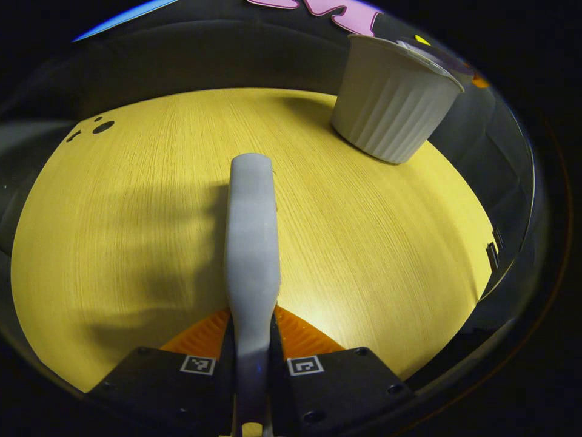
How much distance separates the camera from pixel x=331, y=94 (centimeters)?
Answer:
43.6 cm
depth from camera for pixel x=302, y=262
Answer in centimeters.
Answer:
17.4 cm
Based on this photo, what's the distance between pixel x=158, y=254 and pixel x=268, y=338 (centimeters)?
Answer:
12.4 cm
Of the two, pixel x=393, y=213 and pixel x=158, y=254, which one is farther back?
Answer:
pixel x=393, y=213
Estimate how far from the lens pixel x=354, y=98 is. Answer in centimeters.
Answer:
22.7 cm
